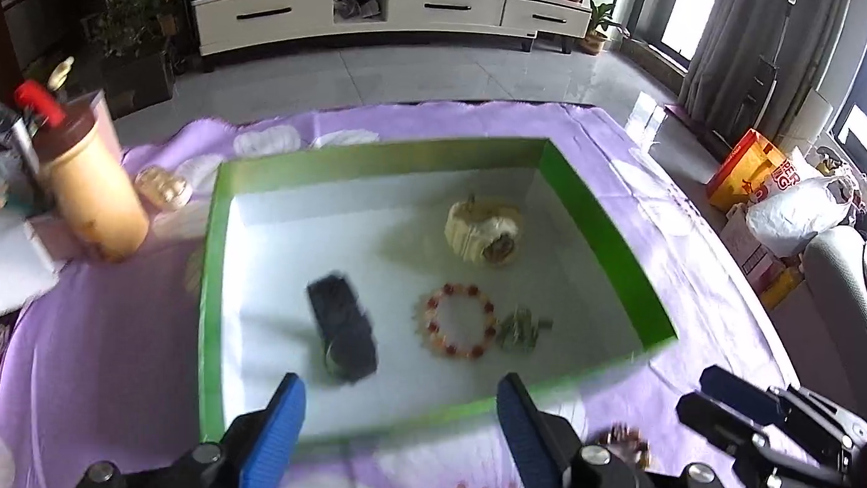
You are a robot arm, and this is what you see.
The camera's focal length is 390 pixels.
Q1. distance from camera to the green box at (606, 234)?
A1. 0.257 m

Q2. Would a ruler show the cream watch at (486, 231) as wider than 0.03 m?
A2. yep

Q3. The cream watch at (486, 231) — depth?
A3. 0.281 m

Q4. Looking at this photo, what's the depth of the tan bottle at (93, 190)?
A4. 0.231 m

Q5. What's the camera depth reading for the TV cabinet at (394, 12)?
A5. 1.444 m

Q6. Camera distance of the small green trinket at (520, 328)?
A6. 0.268 m

